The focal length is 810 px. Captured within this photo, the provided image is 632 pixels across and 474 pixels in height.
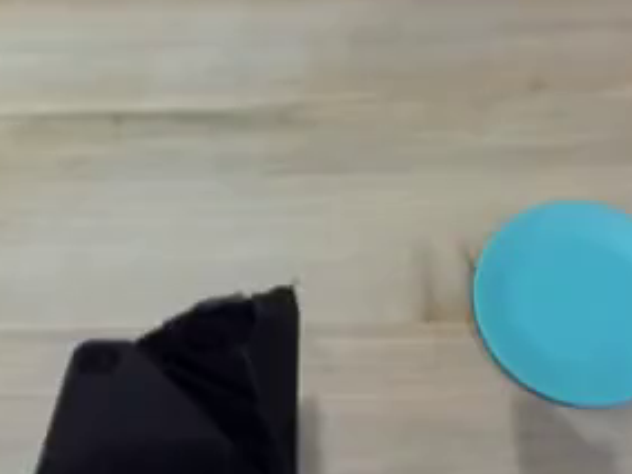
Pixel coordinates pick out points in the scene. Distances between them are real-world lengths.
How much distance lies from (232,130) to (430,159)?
12.0 centimetres

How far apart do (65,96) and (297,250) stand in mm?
177

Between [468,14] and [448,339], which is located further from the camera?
[468,14]

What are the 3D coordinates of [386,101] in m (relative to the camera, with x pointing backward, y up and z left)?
(-0.494, 0.082, -0.042)

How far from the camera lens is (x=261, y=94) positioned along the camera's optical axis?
498 millimetres

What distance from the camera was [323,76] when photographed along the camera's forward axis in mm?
502

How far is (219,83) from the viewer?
1.644 ft

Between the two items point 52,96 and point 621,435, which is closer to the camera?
point 621,435

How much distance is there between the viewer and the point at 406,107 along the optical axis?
49.1 cm

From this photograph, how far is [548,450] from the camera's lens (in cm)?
41.8

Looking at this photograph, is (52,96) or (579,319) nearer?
(579,319)

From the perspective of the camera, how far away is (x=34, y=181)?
0.480 metres

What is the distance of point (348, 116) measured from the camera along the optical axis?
490 mm

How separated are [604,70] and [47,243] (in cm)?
34.8

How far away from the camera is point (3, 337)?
0.446 metres

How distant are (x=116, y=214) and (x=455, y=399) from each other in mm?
218

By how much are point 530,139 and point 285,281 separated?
168mm

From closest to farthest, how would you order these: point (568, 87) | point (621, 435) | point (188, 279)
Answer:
1. point (621, 435)
2. point (188, 279)
3. point (568, 87)

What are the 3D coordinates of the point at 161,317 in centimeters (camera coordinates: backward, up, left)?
(-44.8, -4.5, 8.6)

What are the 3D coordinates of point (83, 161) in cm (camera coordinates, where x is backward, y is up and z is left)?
(-48.4, 4.5, 14.0)

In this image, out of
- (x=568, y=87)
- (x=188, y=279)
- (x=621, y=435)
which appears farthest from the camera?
(x=568, y=87)

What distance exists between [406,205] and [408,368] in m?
0.094

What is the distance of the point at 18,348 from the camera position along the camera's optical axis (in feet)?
1.455
